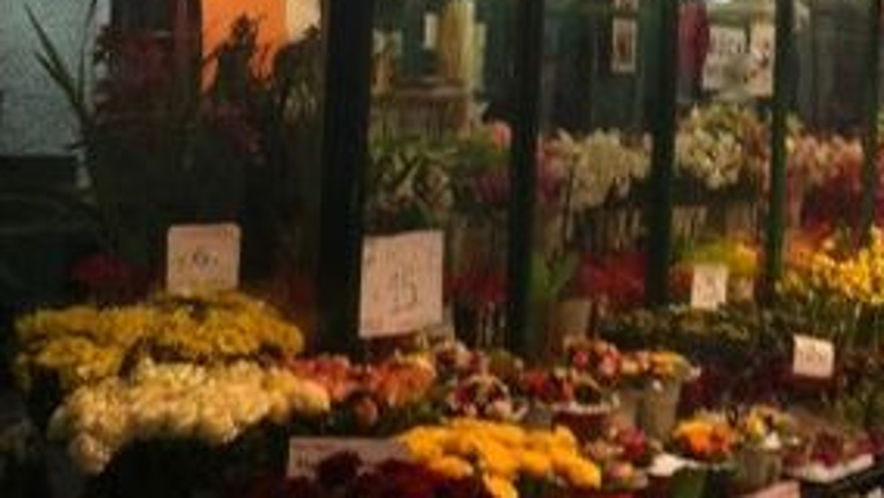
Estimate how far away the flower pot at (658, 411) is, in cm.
616.8
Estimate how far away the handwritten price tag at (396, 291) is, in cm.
566.0
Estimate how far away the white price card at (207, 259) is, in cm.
539.1
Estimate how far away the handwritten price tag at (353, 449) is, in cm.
462.9
